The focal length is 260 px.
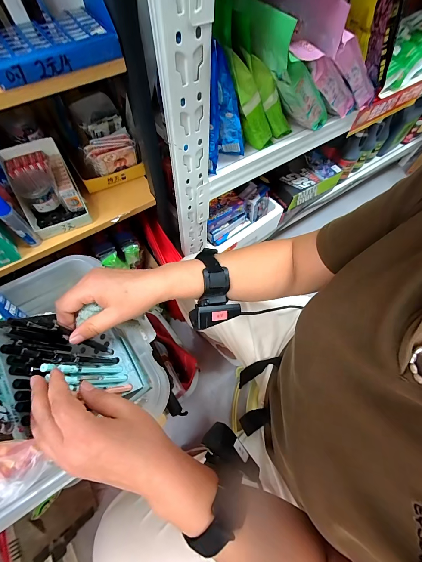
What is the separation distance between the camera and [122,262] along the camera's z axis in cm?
72.1

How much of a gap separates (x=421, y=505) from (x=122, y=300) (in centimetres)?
29.3

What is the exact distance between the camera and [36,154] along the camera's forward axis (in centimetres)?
53.9

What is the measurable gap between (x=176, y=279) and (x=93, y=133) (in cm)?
42.6

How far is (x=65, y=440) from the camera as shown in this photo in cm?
21.1

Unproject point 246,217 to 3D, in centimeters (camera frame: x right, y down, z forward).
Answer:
(11.5, -20.5, 84.2)

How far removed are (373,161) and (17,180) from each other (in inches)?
48.20

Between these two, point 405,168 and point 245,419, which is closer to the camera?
point 245,419

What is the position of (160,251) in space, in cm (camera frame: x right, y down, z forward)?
(-13.8, -7.9, 71.2)

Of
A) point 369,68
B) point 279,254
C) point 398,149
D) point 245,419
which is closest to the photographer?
point 279,254

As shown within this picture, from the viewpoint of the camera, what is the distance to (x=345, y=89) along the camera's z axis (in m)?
0.593

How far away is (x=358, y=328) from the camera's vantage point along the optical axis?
0.727ft

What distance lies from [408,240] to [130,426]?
0.289m

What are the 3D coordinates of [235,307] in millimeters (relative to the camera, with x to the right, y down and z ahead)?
(35, 39, 364)

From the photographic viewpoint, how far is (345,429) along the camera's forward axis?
0.668 ft

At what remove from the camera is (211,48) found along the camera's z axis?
1.188 feet

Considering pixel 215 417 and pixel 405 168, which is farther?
pixel 405 168

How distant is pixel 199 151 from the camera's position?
1.600 ft

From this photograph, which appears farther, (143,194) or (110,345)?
(143,194)

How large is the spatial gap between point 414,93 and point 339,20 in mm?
512

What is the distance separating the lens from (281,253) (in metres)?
0.363

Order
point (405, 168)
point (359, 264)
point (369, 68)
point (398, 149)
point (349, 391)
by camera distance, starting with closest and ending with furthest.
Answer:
1. point (349, 391)
2. point (359, 264)
3. point (369, 68)
4. point (398, 149)
5. point (405, 168)

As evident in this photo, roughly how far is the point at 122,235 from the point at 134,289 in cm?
48.0
